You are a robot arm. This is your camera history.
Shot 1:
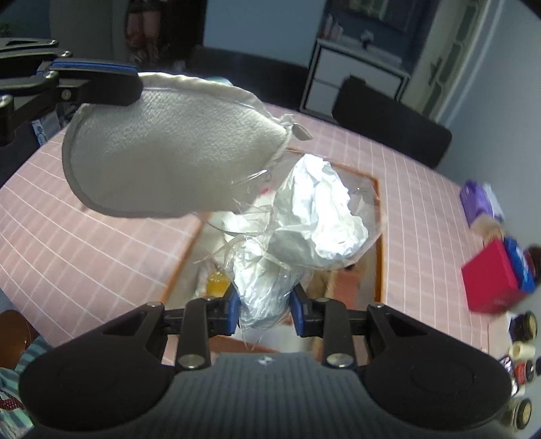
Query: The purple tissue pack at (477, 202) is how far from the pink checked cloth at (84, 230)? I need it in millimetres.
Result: 899
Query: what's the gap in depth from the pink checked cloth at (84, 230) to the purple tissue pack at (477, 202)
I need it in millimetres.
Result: 161
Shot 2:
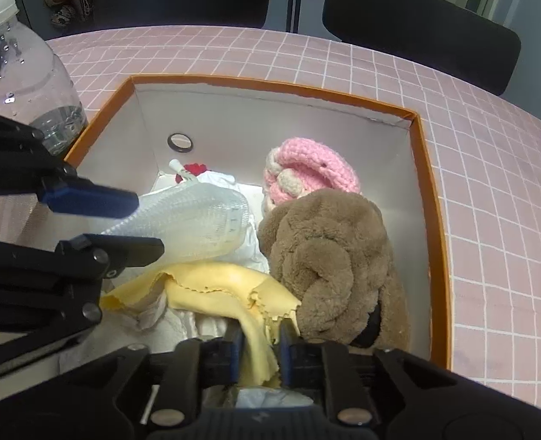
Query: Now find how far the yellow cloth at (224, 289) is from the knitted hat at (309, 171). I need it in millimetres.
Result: 99
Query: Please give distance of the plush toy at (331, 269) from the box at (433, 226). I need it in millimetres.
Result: 59
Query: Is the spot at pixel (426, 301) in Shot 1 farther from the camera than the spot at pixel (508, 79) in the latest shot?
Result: No
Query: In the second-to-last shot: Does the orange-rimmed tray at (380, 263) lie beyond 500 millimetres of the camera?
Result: No
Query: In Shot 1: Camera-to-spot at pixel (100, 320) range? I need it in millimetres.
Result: 277
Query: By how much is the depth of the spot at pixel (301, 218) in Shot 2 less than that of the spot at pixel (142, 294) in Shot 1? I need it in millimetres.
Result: 148
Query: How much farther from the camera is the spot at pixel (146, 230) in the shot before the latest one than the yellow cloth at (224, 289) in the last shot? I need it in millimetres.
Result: 219
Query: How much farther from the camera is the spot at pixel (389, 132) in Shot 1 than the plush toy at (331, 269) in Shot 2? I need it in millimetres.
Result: 545
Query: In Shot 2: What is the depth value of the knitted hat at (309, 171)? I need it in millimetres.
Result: 210
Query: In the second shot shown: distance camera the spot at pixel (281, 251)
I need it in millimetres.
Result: 174
